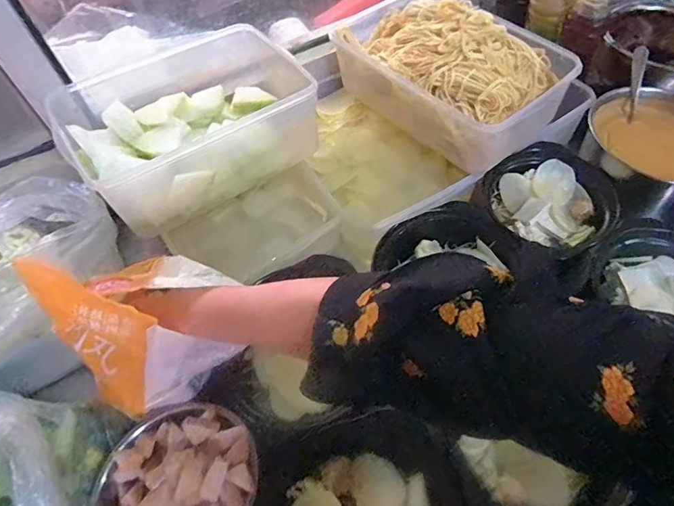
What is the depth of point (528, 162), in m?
0.608
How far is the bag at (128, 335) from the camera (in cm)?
40.2
